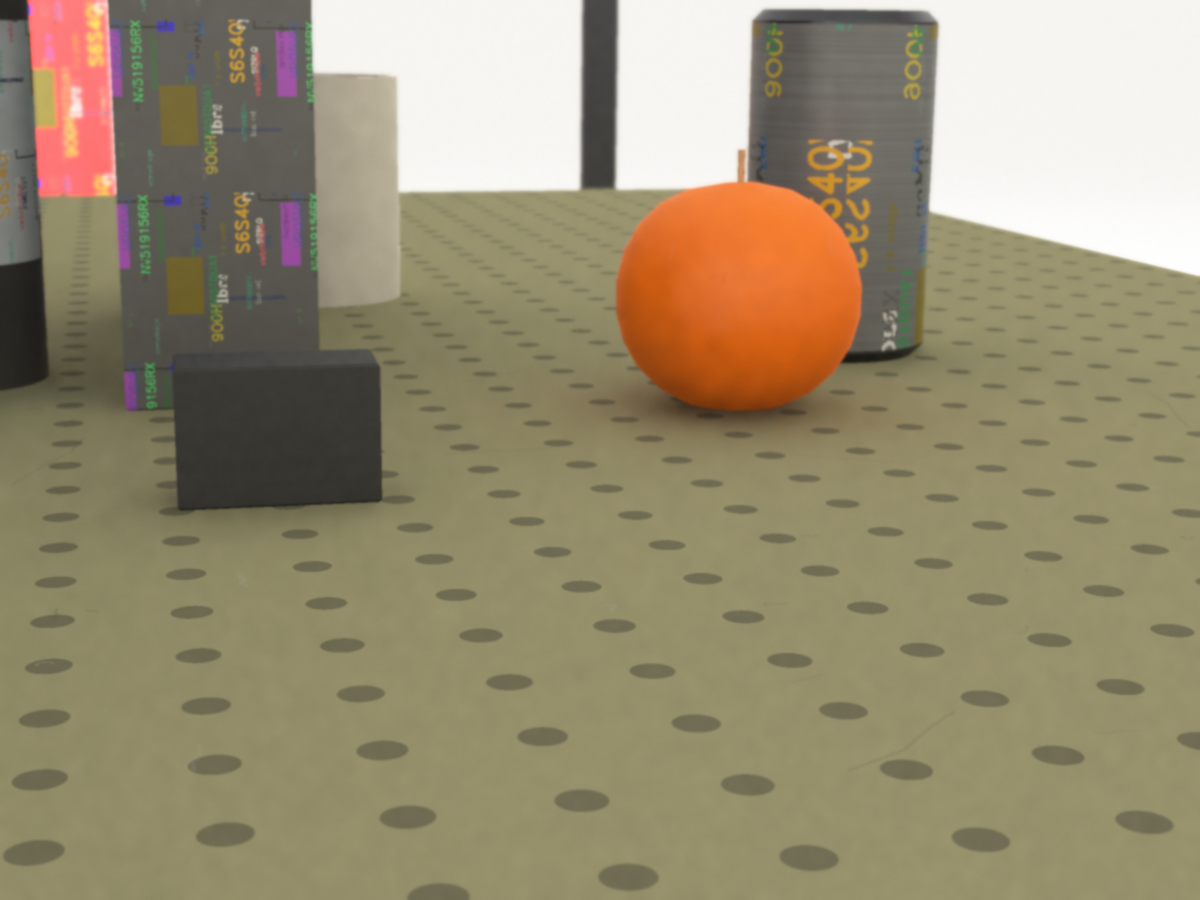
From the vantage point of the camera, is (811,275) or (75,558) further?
(811,275)

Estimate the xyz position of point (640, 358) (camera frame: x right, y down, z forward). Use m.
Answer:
(0.012, -0.028, 0.564)

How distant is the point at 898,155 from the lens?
25.31 inches

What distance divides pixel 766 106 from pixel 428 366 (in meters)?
0.15

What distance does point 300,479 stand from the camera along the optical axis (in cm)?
45.6

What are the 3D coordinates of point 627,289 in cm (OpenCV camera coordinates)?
(0.8, -4.8, 55.8)

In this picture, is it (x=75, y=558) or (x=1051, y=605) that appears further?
(x=75, y=558)

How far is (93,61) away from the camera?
3000 millimetres

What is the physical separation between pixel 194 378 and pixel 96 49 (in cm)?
272.3

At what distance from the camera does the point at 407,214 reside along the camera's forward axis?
3.744 ft

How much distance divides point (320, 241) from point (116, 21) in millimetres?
231

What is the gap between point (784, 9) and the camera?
2.107ft

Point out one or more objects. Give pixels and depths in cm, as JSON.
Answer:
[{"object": "can", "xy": [854, 147], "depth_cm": 63.8}]

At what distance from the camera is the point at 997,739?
314 mm

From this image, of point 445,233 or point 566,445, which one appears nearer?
point 566,445

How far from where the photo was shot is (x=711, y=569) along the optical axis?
40.9 centimetres

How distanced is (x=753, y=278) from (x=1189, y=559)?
16.4 centimetres

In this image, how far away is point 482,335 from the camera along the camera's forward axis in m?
0.71
